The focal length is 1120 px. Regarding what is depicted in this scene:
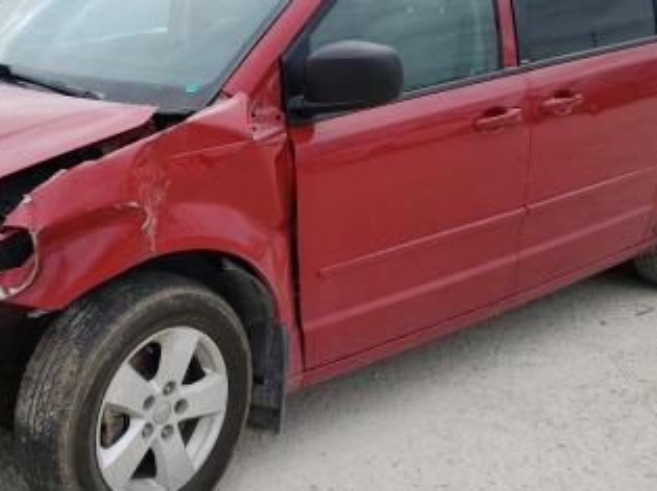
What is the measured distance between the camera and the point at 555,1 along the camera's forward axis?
4333 mm

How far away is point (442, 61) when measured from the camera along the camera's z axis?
12.8 feet

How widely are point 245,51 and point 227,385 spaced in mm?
1008

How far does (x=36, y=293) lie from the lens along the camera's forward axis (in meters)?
2.82

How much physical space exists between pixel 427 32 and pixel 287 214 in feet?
2.95

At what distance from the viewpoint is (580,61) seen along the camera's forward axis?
173 inches

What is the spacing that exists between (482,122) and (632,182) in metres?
1.17

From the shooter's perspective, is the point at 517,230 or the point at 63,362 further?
the point at 517,230

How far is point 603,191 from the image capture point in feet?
15.3

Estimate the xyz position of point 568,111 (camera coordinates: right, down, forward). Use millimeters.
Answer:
(897, -505, 4314)

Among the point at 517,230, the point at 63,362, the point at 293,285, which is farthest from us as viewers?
the point at 517,230

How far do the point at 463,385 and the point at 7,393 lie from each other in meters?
1.88

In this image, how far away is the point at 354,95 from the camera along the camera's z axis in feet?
10.8

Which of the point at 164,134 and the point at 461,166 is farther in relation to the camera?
the point at 461,166

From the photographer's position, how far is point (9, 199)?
3.01 meters

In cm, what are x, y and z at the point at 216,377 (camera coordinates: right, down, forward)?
(-33, 39, 330)

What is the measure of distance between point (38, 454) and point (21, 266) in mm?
518

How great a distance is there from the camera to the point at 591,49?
176 inches

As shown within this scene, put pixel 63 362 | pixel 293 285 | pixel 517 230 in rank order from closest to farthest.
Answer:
pixel 63 362 < pixel 293 285 < pixel 517 230

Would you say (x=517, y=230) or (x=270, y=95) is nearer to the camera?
(x=270, y=95)

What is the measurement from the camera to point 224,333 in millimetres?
3266

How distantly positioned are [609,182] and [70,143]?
2.51 meters

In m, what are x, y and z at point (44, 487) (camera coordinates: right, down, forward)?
(-0.76, 0.65, 2.98)
